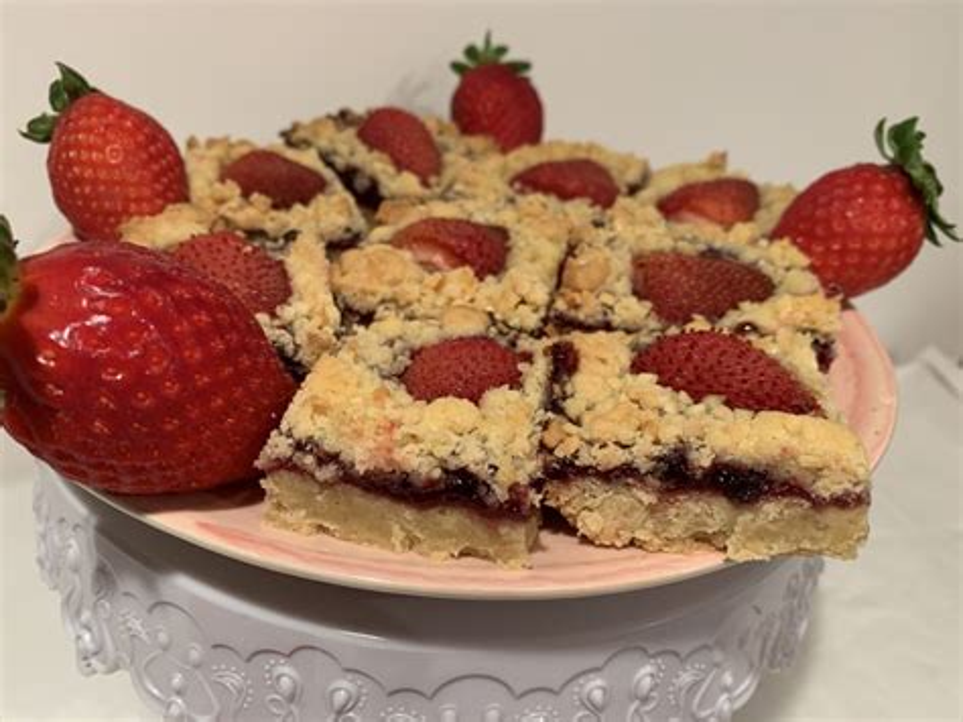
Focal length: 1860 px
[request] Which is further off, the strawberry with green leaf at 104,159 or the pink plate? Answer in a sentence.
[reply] When the strawberry with green leaf at 104,159 and the pink plate are compared by camera distance, the farther is the strawberry with green leaf.
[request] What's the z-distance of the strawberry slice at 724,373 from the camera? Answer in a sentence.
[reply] From the viewpoint of this photo, the strawberry slice at 724,373 is 44.5 cm away.
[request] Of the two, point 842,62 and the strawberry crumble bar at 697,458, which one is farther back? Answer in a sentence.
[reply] Of point 842,62 and the strawberry crumble bar at 697,458, the camera is farther from point 842,62.
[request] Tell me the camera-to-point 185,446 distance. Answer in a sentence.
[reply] The depth of point 185,446 is 41.9 cm.
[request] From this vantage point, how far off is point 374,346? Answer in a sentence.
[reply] Point 374,346 is at a depth of 45.8 cm.
